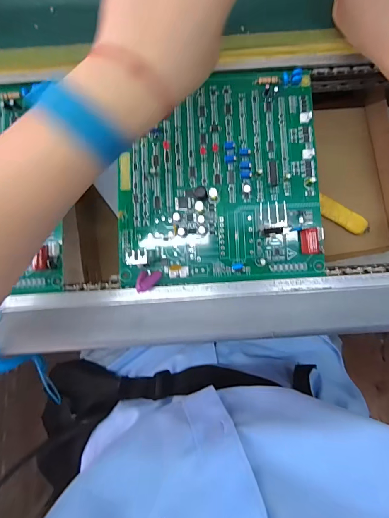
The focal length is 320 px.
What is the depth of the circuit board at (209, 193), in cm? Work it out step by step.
Edges: (220, 74), (220, 282)
Actual size ≈ 18.3 cm
Apparent size = 282 − 74 = 208 px
Depth = focal length × actual size / apparent size = 320 × 18.3 / 208 = 28.2 cm
